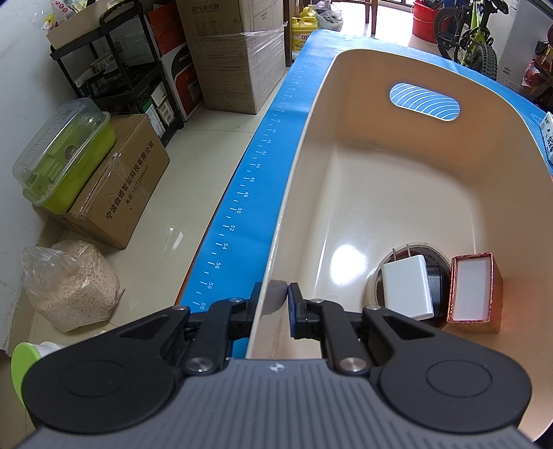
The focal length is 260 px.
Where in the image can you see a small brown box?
(476,292)

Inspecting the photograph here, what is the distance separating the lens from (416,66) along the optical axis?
189 mm

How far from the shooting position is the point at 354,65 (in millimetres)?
201

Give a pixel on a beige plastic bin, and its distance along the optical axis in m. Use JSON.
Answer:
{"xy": [392, 187], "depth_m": 0.247}

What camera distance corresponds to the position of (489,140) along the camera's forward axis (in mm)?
195

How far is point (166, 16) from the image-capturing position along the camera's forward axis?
61.1 cm

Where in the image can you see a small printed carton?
[550, 137]

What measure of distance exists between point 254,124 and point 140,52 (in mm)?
533

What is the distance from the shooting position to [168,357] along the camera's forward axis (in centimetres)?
6.5

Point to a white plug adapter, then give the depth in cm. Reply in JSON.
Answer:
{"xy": [408, 287], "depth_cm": 16.0}

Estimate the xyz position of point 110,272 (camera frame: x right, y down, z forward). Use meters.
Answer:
(-0.482, 0.138, 0.636)

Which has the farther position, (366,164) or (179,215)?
(179,215)

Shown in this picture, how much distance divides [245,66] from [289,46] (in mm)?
432

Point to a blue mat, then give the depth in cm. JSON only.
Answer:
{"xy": [277, 149], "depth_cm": 28.3}

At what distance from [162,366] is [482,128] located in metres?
0.315

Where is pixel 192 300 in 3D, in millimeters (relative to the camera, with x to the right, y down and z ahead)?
(-72, 65, 209)

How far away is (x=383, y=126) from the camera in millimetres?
253

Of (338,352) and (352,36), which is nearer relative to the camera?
(338,352)

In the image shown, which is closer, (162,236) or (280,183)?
(280,183)

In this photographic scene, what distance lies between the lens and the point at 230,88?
0.894 meters

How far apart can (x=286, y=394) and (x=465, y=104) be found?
288 mm

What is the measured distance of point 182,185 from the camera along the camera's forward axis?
32.53 inches
